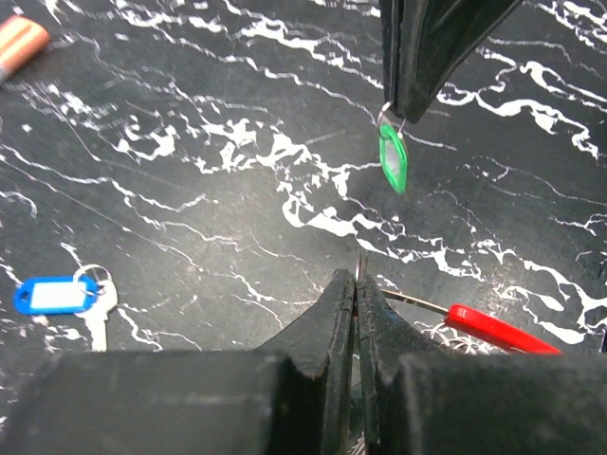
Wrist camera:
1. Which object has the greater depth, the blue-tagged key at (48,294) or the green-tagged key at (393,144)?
Farther: the blue-tagged key
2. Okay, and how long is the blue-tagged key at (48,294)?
About 2.0 inches.
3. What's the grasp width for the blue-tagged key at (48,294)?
I'd estimate 0.9 inches.
